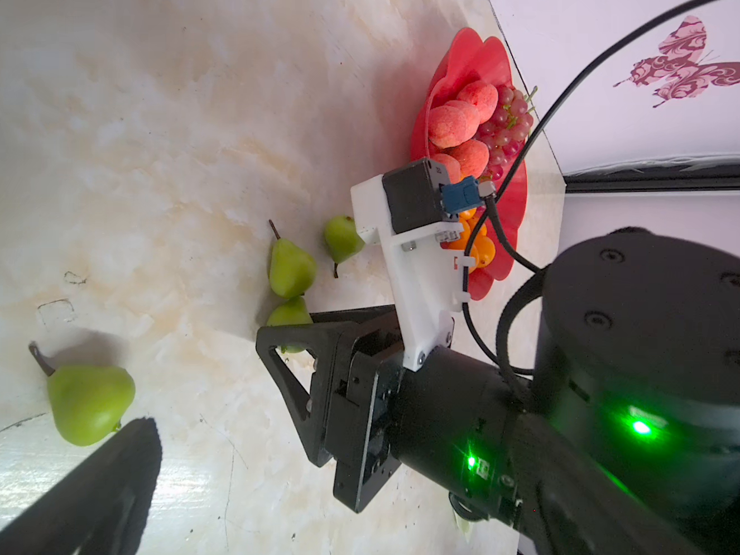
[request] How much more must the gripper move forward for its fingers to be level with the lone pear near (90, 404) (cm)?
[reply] 4.7
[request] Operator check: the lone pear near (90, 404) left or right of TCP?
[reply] left
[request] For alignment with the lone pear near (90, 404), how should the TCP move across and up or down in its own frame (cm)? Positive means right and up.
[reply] -9.9, -4.3
